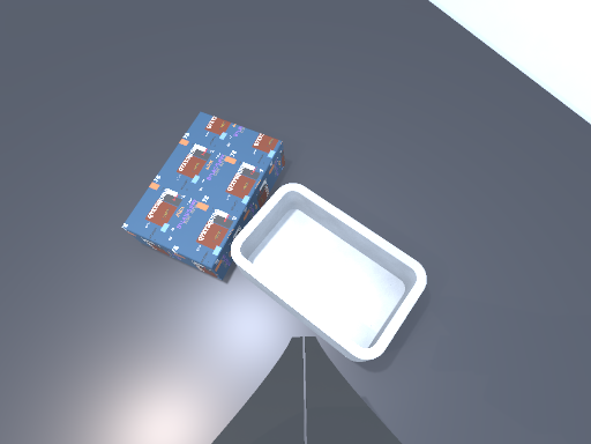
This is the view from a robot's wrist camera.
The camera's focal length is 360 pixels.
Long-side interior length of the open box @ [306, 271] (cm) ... 14
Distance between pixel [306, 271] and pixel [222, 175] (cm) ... 13
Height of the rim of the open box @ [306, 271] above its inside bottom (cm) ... 4
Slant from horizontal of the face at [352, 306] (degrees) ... 0
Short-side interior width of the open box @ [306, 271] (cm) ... 8
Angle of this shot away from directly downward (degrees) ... 23
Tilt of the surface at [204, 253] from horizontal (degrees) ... 0
